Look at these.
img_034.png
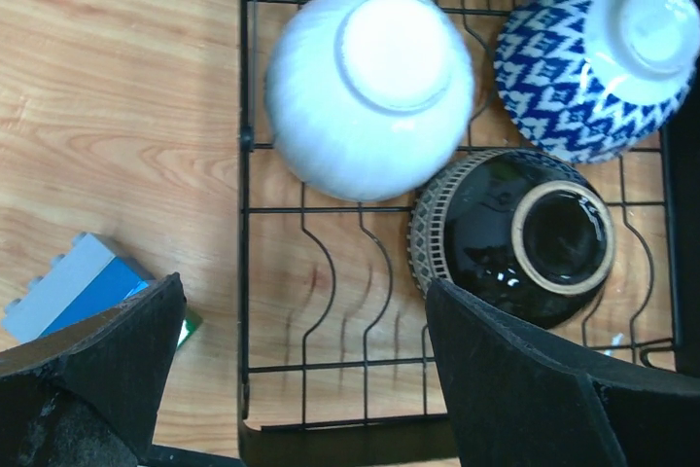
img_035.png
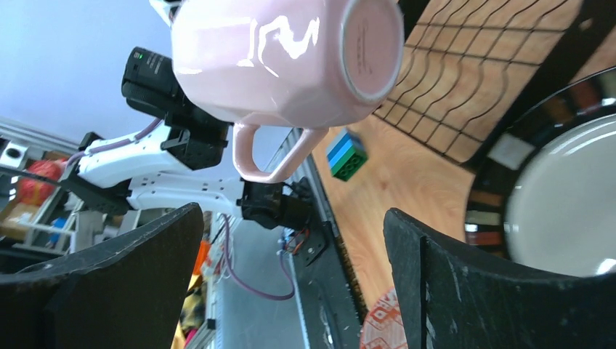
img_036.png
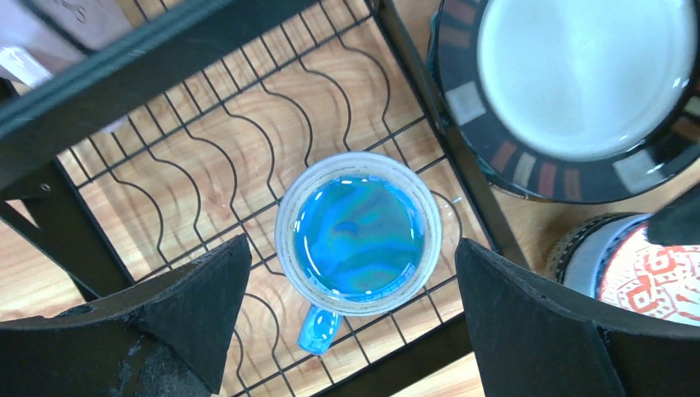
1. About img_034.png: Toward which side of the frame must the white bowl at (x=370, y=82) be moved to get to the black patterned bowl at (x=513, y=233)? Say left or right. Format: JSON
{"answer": "right"}
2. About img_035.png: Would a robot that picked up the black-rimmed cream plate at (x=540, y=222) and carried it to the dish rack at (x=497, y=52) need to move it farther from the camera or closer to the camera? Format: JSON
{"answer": "farther"}
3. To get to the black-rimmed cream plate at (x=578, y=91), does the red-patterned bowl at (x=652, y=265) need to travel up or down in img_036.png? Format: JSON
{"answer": "up"}
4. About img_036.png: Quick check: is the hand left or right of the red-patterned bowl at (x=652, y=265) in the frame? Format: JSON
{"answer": "left"}
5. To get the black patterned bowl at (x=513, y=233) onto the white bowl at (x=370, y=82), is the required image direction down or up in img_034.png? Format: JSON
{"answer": "up"}
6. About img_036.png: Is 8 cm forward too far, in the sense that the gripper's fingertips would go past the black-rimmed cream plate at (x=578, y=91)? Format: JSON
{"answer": false}
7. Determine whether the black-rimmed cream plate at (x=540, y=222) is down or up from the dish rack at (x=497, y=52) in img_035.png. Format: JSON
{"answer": "down"}
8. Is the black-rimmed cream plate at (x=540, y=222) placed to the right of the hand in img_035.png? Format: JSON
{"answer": true}
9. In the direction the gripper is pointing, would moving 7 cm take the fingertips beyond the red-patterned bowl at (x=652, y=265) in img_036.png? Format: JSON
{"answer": true}
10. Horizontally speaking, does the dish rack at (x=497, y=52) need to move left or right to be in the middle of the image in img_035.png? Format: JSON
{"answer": "left"}
